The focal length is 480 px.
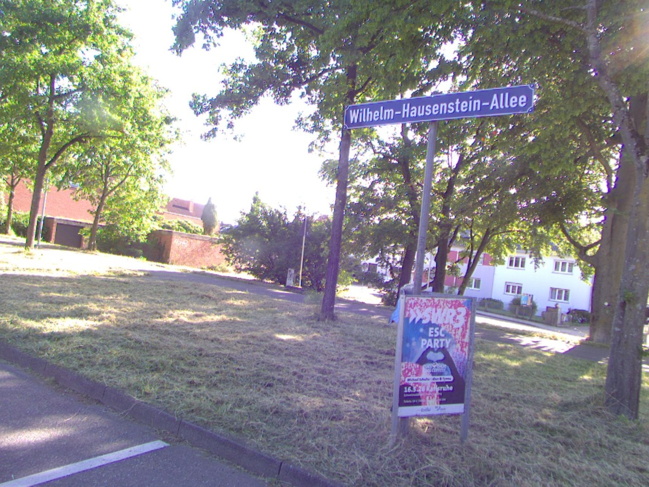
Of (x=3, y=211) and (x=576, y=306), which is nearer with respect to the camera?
(x=3, y=211)

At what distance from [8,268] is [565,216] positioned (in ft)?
58.8

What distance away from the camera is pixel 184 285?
49.6 feet

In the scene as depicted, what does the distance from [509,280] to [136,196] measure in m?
37.5

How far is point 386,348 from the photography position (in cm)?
777

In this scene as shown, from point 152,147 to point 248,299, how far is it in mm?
9733

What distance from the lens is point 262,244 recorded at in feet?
71.9

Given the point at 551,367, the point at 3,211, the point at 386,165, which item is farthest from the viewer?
the point at 3,211

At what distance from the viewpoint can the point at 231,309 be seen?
33.7 feet

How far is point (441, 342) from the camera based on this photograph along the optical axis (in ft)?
12.2

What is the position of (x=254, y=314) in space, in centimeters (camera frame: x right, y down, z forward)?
(-152, 147, 1029)

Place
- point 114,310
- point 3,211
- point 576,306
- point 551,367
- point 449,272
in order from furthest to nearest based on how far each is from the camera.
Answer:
point 576,306 > point 3,211 > point 449,272 > point 551,367 > point 114,310

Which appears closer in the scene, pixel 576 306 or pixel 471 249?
pixel 471 249

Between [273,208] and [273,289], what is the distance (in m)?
6.03

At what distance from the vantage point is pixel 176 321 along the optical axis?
774 centimetres

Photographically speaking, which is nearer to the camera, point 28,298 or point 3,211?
point 28,298

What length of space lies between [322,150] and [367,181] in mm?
15705

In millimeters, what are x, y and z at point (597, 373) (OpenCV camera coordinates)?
(5022, 2302, 9000)

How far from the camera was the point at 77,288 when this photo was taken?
10712 mm

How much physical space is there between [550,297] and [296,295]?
1500 inches

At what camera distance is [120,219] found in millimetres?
30873

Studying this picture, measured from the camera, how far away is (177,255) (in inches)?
1230

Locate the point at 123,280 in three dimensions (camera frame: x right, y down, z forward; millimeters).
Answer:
(-5962, 1044, 13989)
